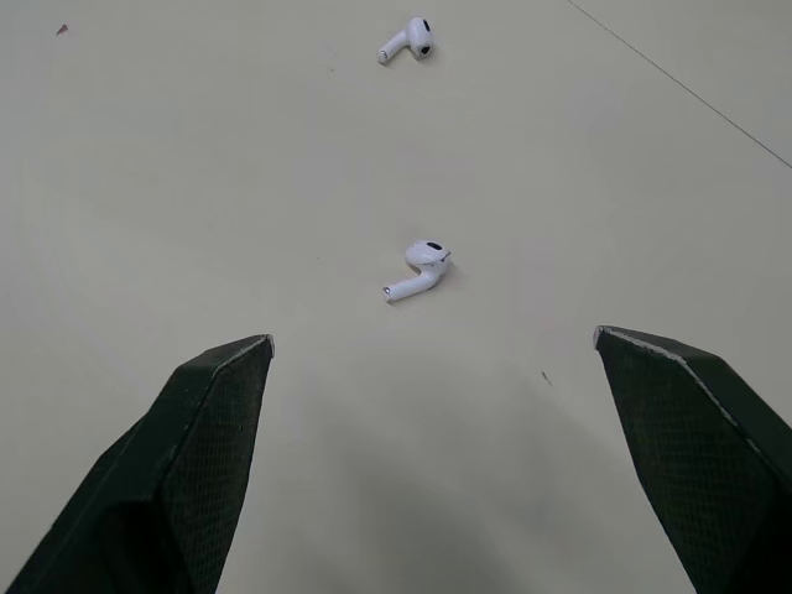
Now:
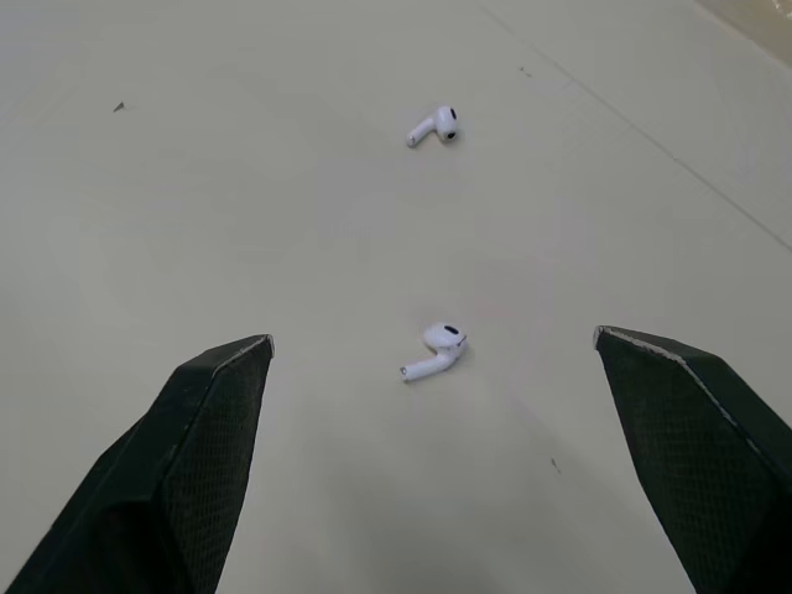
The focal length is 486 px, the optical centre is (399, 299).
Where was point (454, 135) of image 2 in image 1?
[429, 50]
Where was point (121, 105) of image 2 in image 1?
[64, 28]
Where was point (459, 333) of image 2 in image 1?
[442, 249]
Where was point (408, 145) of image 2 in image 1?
[380, 62]
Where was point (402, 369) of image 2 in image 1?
[385, 289]
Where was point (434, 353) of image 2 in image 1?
[418, 271]
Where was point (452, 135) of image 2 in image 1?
[426, 50]
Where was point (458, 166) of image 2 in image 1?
[434, 82]
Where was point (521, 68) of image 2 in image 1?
out of view
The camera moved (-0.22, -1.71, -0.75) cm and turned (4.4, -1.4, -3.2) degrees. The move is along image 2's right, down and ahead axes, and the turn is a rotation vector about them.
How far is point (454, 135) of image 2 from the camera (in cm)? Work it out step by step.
Match in image 1: (429, 50)
Lens distortion: small
With the camera's turn undone = (429, 50) rotated by (-4.4, 1.4, 3.2) degrees = (452, 97)
Parallax in y = 97 - 135 = -38 px
Pixels from centre = 97 - 299 = -202 px
Depth = (focal length × move down - pixels from centre × move ahead) / parallax = (486 × (-1.71) - (-202) × (-0.75)) / (-38) = (-831.06 - 151.5) / (-38) = -982.56 / (-38) = 25.9 cm
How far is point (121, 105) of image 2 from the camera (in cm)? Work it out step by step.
Match in image 1: (64, 28)
Lens distortion: small
With the camera's turn undone = (64, 28) rotated by (-4.4, 1.4, 3.2) degrees = (108, 62)
Parallax in y = 62 - 105 = -43 px
Pixels from centre = 62 - 299 = -237 px
Depth = (focal length × move down - pixels from centre × move ahead) / parallax = (486 × (-1.71) - (-237) × (-0.75)) / (-43) = (-831.06 - 177.75) / (-43) = -1008.81 / (-43) = 23.5 cm
